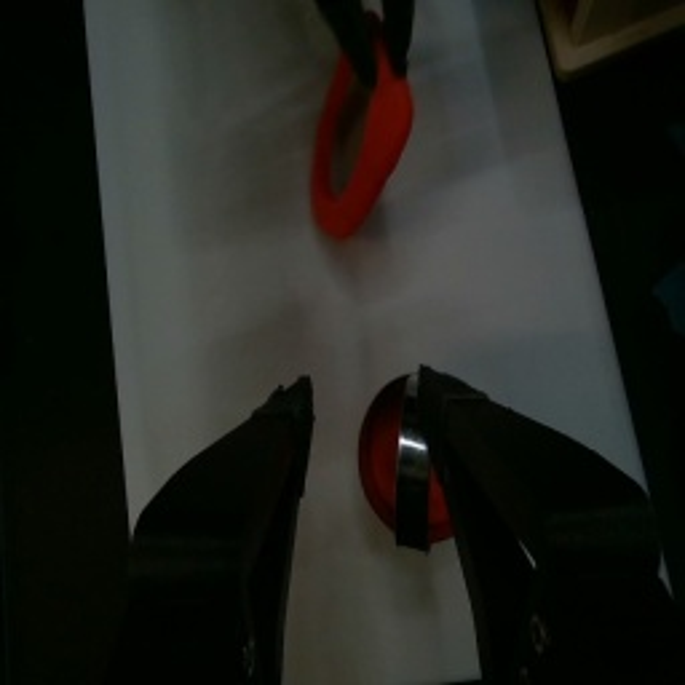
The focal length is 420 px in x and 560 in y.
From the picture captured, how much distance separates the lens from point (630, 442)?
0.641ft

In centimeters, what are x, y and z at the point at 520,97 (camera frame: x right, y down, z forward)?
(9.7, -9.9, 22.4)

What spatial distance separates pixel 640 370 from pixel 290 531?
0.180 metres

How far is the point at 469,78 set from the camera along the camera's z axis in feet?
0.759

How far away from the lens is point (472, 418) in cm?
10.4

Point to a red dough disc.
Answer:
(392, 450)

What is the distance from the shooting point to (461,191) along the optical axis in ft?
0.742

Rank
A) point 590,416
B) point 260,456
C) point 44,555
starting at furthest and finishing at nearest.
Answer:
point 44,555
point 590,416
point 260,456

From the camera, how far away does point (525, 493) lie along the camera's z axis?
0.247ft

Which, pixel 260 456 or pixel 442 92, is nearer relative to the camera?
pixel 260 456

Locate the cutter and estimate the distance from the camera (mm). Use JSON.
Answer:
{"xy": [408, 477], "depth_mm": 164}

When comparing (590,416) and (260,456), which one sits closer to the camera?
(260,456)

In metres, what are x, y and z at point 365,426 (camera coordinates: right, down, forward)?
(0.012, 0.031, 0.205)

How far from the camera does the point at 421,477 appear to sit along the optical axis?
16.2cm

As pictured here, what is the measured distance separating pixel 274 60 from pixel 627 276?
220 millimetres

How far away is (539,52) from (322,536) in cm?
22.8

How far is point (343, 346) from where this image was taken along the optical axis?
0.232 m

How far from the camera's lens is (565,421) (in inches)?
7.98

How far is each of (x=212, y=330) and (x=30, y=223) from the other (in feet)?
0.521
